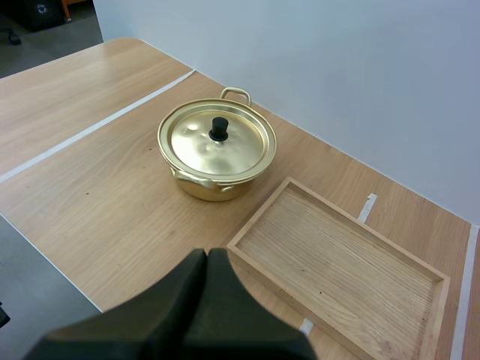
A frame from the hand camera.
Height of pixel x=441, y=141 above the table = 4.2 in.
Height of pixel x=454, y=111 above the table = 6.1 in.
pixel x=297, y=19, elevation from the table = 7.2 in.
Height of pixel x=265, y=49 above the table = 4.5 in.
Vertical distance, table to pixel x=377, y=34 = 8.2 in.
